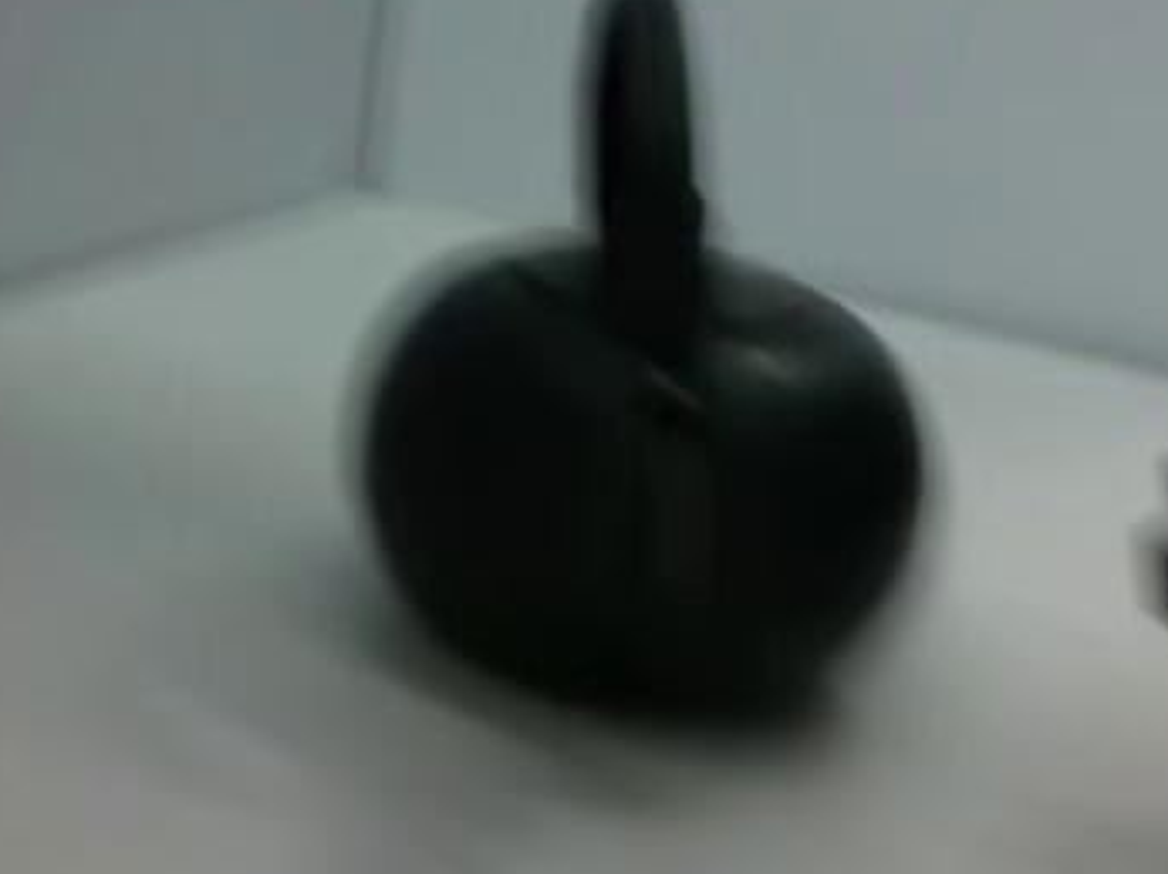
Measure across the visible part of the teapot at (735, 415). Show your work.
True size ≈ 11.1 cm
Edge pixels: (473, 263), (917, 521)
Size in the image = √((917 − 473)² + (521 − 263)²) = 514 px
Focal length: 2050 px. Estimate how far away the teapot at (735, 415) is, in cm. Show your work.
Depth = focal length × true size ÷ size in the image = 2050 × 11.1 ÷ 514 = 44.3 cm
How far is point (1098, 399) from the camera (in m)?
0.750
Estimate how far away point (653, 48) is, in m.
0.433
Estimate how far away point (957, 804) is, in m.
0.431
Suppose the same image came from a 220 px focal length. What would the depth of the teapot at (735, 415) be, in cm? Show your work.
Depth = focal length × true size ÷ size in the image = 220 × 11.1 ÷ 514 = 4.8 cm
